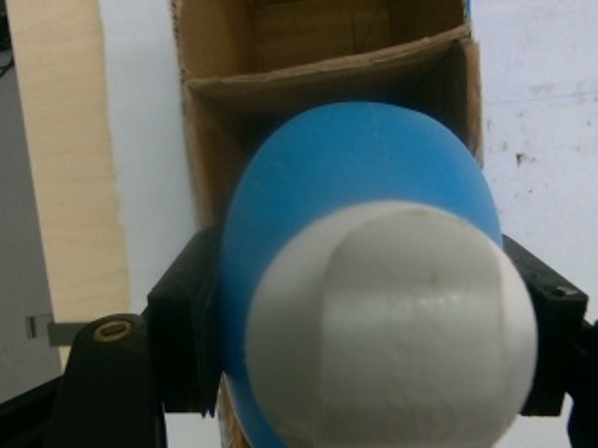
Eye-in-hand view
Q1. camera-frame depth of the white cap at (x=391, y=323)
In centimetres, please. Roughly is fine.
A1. 6 centimetres.

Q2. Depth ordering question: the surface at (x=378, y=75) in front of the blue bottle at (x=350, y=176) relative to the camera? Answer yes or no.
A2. No.

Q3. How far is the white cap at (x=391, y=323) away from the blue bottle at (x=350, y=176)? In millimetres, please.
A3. 30 millimetres.

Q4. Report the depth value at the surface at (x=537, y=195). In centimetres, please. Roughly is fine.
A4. 29 centimetres.

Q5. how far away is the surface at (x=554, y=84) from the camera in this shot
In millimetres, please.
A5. 280 millimetres.

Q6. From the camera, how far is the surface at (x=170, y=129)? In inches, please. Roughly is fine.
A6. 13 inches.

